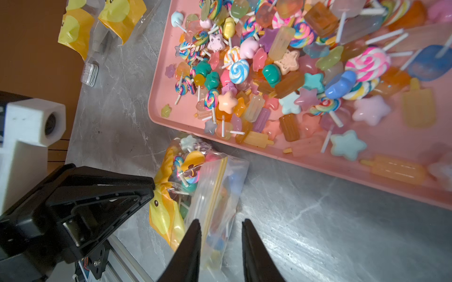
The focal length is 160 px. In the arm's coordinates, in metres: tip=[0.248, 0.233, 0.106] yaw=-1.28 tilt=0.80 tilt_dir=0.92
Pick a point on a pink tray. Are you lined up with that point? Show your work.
Pink tray: pixel (402, 143)
Where the gripper would land if lowered straight down: (267, 199)
Error right in the image ≈ 0.109 m
Error up in the image ≈ 0.052 m
Image right, in the arm's axes = (cos(yaw), sin(yaw)) = (cos(-1.28), sin(-1.28)) = (0.287, -0.958)
Image up, in the arm's axes = (-sin(yaw), cos(yaw)) = (0.958, 0.287)
Move = error right × image right + error up × image up = 0.109 × (0.287, -0.958) + 0.052 × (0.958, 0.287) = (0.081, -0.089) m
Target = tip + move = (0.248, 0.233) + (0.081, -0.089) = (0.329, 0.144) m
Distance to move = √(0.081² + (-0.089)²) = 0.120 m
Lined up (within 0.02 m)? 0.120 ≥ 0.02, so no
